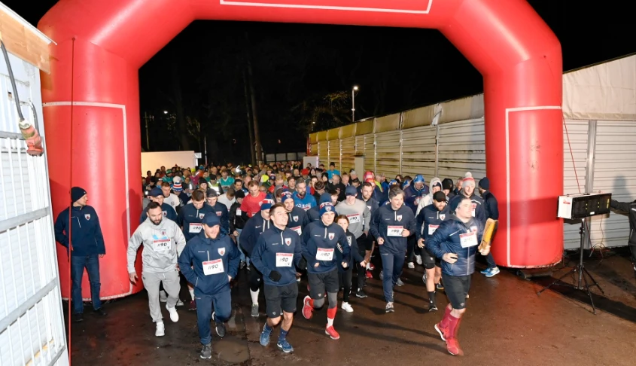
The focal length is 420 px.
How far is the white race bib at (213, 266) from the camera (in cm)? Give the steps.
Opposite edges: (202, 269), (223, 265)
Real size ≈ 26.8 cm
Apparent size = √((223 - 202)² + (269 - 265)²) = 21 px
Depth = focal length · real size / apparent size = 420 · 26.8 / 21 = 536.0 cm
